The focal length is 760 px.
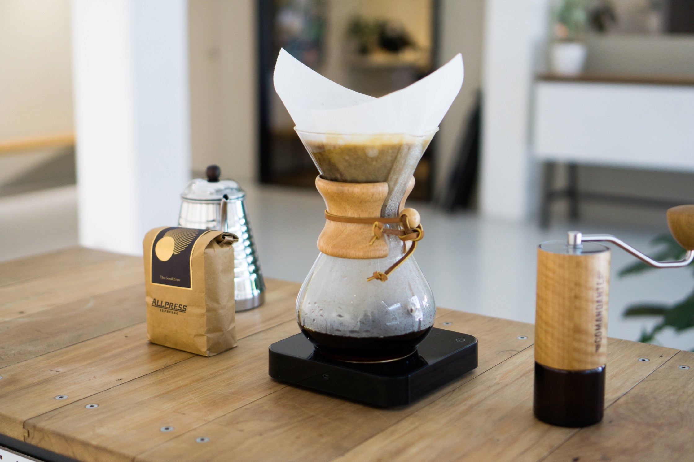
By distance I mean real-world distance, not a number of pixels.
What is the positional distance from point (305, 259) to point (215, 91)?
10.5 feet

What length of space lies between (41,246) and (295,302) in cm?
376

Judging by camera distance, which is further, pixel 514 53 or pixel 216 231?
pixel 514 53

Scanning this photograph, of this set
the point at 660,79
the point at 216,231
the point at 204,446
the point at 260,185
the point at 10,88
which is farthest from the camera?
the point at 260,185

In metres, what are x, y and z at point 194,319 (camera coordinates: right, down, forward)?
(-0.20, 0.12, 1.01)

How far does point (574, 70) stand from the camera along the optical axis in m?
4.95

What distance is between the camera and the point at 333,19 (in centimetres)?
680

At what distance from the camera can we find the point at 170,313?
1.04 metres

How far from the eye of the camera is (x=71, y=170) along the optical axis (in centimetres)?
596

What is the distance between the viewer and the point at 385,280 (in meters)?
0.86

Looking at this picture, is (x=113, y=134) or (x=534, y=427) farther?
(x=113, y=134)

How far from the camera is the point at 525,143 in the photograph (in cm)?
520

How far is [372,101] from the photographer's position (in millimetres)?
820

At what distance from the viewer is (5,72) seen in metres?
5.38

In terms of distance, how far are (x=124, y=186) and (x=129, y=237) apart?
0.70 feet

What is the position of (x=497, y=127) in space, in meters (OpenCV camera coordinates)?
(1.05, -0.72, 5.27)

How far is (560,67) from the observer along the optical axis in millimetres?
4969

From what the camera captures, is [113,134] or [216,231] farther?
[113,134]

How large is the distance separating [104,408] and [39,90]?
5.31 m

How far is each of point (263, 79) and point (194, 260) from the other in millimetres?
5865

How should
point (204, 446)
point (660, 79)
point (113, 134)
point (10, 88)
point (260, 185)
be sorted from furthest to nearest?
point (260, 185) > point (10, 88) > point (660, 79) > point (113, 134) > point (204, 446)

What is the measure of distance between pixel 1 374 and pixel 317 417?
0.43 metres

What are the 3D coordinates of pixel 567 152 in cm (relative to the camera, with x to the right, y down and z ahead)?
(141, -50, 486)
